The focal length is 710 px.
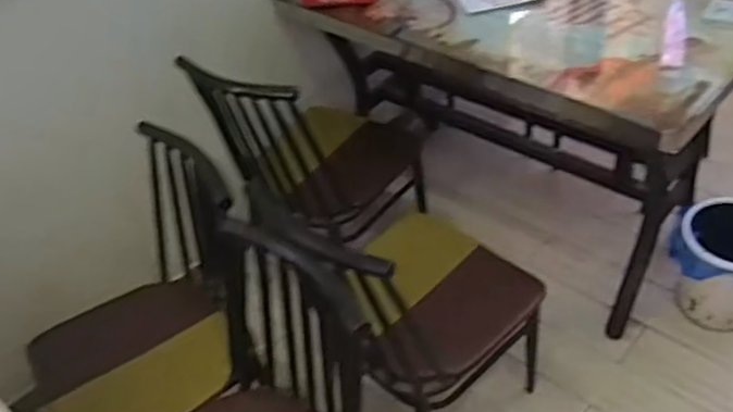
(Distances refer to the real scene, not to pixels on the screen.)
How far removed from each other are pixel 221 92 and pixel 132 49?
36.5 cm

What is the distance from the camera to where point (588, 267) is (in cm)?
196.6

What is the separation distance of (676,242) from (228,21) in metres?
1.33

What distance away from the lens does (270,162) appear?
5.551 ft

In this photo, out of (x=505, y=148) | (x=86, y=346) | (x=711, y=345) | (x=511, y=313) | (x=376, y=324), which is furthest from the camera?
(x=505, y=148)

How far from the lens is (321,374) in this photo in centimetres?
130.4

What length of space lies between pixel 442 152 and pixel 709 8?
3.744 ft

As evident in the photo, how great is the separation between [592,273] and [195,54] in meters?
1.25

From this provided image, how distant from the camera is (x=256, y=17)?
1.99 m

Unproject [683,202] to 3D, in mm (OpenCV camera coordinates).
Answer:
(869, -9, 1878)

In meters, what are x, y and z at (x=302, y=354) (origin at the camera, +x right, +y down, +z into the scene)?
(-0.115, 0.275, 1.303)

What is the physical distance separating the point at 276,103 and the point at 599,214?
45.64 inches

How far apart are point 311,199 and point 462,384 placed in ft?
2.06

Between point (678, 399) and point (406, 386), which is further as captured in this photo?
point (678, 399)

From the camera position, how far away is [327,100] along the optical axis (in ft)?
7.35

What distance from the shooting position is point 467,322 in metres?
1.49

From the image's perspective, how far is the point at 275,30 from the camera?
2032 mm

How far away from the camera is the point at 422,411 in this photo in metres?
1.40

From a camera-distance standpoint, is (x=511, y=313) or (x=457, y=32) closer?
(x=511, y=313)

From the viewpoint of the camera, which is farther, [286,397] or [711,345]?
[711,345]

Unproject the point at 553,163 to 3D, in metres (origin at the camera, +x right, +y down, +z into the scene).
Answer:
(0.593, -0.133, 2.203)

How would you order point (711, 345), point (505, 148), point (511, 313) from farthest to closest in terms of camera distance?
point (505, 148) > point (711, 345) > point (511, 313)

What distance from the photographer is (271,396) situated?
4.717 ft
